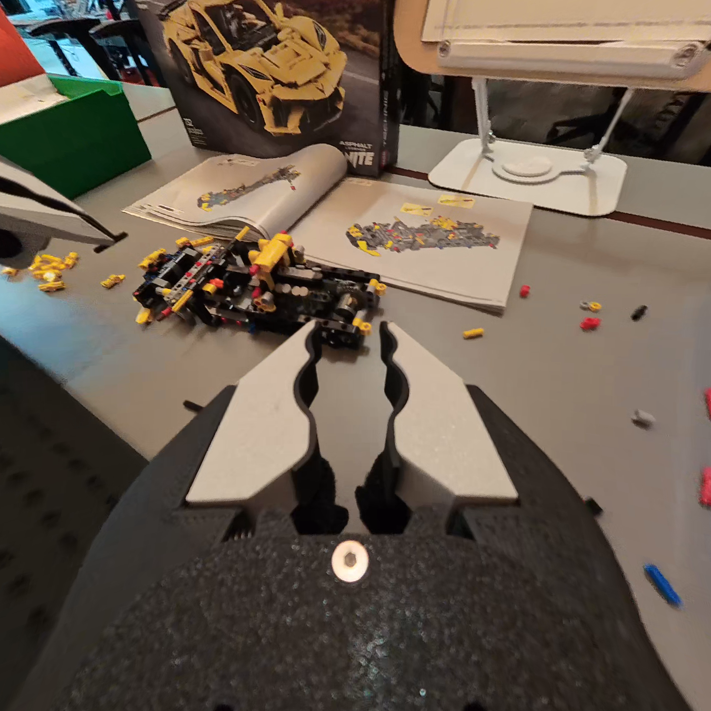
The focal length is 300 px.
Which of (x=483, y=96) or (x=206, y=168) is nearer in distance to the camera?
(x=483, y=96)

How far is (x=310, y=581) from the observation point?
0.155ft

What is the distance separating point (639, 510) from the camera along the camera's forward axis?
171 millimetres

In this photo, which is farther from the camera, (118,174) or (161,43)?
(118,174)

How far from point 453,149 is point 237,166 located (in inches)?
13.68

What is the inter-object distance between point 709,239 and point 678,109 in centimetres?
153.5

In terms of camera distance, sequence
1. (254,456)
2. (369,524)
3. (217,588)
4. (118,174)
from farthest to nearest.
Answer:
(118,174) → (369,524) → (254,456) → (217,588)

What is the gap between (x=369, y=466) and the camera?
19.8 cm

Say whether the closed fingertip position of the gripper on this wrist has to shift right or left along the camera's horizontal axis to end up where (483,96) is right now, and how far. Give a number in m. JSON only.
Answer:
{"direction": "right", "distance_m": 0.157}

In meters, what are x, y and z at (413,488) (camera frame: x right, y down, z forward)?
(0.013, 0.031, 0.069)

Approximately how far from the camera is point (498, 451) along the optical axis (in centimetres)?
7.3

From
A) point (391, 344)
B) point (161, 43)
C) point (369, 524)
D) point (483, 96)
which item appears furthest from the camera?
point (161, 43)

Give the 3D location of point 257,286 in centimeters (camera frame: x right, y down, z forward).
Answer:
(-7.9, -5.6, 24.0)

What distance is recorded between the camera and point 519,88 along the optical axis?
2.582 metres

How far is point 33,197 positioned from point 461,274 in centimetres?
35.6

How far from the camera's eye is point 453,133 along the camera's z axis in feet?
1.660

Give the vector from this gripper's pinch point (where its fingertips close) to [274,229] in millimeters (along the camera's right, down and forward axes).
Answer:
(-91, -127, 185)

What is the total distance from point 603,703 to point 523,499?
0.096 feet

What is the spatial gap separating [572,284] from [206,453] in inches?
13.01

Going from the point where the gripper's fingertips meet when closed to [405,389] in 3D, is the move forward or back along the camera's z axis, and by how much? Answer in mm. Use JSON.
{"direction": "back", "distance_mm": 59}

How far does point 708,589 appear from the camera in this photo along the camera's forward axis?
0.490 ft

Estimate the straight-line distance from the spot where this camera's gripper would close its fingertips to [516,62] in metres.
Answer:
0.312

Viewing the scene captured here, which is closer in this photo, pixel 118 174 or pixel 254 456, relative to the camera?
pixel 254 456

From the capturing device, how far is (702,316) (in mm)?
247

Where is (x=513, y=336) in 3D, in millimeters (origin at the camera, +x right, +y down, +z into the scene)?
(133, -16, 250)

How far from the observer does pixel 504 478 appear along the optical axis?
67 mm

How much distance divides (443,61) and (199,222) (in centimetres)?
32.7
